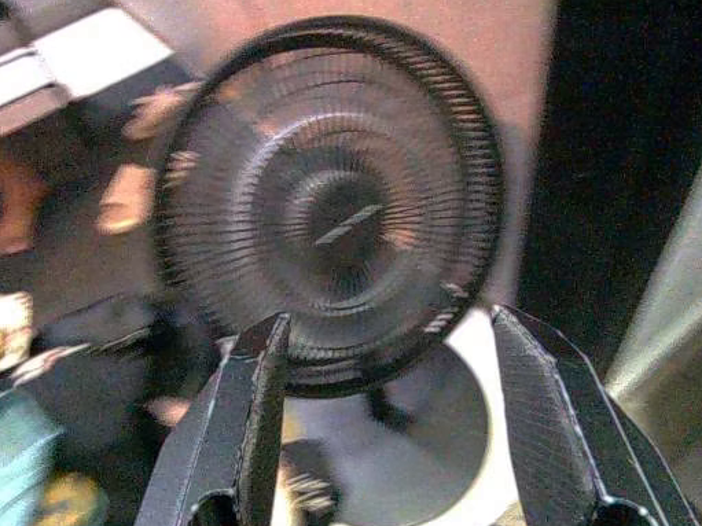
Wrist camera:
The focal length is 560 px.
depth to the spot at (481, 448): 84 cm.
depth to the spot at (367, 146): 51 cm.
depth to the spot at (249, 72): 45 cm.
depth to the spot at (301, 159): 49 cm.
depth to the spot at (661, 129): 43 cm.
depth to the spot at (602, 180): 50 cm.
